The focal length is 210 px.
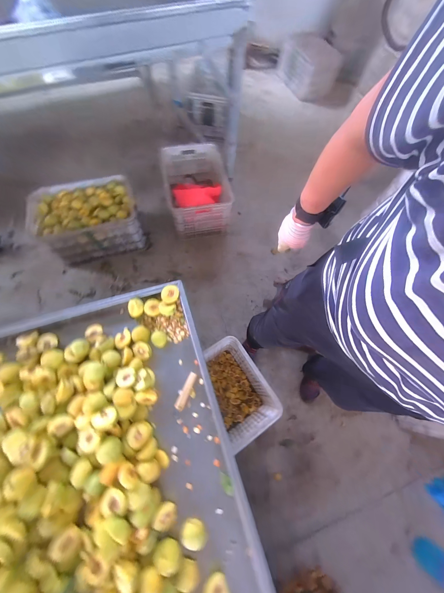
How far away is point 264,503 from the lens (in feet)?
2.949

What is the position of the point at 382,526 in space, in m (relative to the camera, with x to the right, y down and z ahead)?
(0.711, 1.018, 0.946)

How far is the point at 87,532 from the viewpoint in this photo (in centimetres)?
54.9

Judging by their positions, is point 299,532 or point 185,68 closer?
point 299,532

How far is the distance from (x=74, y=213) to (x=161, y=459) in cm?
124.6

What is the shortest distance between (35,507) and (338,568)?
1148 millimetres

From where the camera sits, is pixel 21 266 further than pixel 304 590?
Yes

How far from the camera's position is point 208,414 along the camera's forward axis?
68.6 cm

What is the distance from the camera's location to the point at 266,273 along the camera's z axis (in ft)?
4.366

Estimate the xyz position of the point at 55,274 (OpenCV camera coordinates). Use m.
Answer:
(-1.047, -0.140, 1.343)

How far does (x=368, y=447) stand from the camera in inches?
39.88

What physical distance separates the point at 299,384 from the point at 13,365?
1.157m

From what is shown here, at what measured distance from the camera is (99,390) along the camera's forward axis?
0.652m

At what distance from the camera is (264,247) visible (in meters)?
1.375

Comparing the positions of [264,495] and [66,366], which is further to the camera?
[264,495]

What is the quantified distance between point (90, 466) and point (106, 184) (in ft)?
4.619

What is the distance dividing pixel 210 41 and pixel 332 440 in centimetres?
178.2

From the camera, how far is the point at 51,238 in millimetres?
1114

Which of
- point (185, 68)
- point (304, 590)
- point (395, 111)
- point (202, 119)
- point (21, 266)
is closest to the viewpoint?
point (395, 111)

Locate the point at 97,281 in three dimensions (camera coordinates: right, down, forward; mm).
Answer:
(-741, -88, 1267)

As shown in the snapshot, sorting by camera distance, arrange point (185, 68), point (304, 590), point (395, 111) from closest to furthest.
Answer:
point (395, 111) → point (304, 590) → point (185, 68)

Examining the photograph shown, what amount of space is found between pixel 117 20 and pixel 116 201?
0.694 meters

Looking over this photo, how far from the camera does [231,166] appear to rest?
4.900ft
